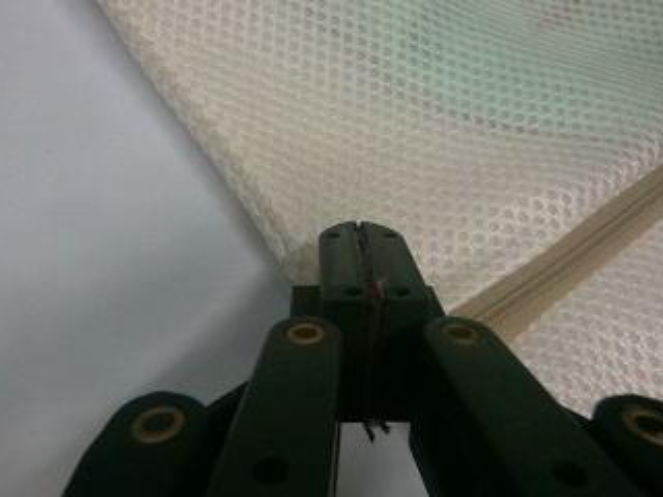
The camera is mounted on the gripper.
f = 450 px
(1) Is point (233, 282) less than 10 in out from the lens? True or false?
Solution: true
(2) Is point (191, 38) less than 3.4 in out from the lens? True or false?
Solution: false
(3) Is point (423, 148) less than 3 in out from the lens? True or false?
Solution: false
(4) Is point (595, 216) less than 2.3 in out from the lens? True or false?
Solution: false
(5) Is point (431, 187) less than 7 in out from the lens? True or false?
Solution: true
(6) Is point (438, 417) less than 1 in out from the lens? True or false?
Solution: false
